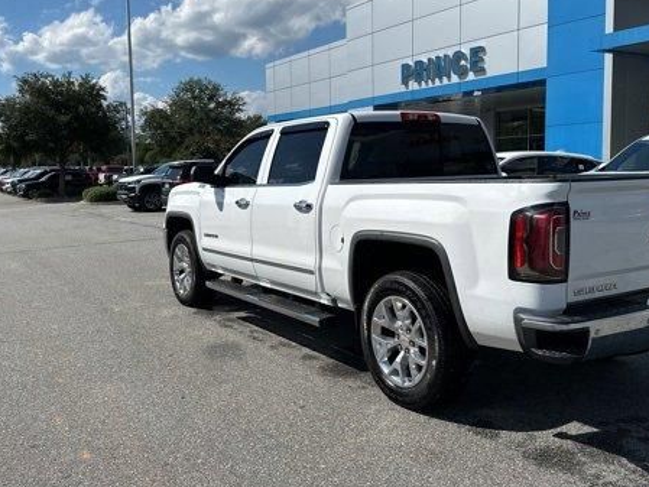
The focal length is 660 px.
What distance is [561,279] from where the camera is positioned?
11.3ft

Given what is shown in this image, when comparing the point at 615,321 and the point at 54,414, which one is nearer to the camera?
the point at 615,321

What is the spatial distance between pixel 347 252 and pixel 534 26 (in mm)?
17607

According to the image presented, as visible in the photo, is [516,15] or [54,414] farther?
[516,15]

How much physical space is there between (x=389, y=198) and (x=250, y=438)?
1.73m

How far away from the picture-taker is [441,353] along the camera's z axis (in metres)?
4.02

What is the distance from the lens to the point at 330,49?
29.8 m

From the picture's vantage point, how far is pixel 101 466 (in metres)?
3.73

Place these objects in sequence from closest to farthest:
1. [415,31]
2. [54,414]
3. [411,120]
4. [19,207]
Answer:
1. [54,414]
2. [411,120]
3. [415,31]
4. [19,207]

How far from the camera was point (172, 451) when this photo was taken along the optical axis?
3.89 metres

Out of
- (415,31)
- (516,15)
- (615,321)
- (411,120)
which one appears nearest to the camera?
(615,321)

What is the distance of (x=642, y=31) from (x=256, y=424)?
14.0 meters

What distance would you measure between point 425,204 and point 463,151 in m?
1.81

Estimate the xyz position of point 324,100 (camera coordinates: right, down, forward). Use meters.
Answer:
(0.01, -6.68, 30.53)

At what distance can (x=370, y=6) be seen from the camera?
26.7 meters

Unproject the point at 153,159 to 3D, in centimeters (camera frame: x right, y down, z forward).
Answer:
(-1674, -826, 6491)

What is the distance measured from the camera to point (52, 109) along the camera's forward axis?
35.4m

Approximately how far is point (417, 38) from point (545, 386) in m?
21.6

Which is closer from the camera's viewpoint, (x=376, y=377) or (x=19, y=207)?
(x=376, y=377)

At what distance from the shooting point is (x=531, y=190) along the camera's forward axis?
3.40 meters

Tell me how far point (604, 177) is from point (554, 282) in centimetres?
70

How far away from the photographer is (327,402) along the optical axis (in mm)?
4596

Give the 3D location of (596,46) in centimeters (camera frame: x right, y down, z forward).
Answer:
(710, -513, 1688)
